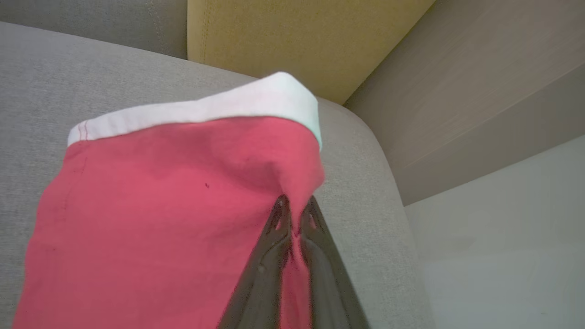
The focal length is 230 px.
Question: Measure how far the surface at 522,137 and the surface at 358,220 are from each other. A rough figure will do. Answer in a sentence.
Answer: The Euclidean distance from the surface at 522,137 to the surface at 358,220 measures 27 cm.

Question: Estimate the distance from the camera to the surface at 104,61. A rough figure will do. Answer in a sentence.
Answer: The estimated depth of the surface at 104,61 from the camera is 21 cm.

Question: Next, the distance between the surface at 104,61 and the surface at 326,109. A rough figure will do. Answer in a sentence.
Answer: A straight line from the surface at 104,61 to the surface at 326,109 would be 27 cm long.

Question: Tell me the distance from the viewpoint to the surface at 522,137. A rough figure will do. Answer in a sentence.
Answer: The distance between the lens and the surface at 522,137 is 30 cm.

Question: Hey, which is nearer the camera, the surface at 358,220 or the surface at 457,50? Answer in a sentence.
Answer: Out of the surface at 358,220 and the surface at 457,50, closest to the camera is the surface at 358,220.

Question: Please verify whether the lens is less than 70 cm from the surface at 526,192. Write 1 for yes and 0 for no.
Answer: 1

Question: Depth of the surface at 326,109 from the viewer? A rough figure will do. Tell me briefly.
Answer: The surface at 326,109 sits 34 cm from the camera.

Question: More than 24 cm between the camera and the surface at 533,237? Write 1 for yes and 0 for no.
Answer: 1

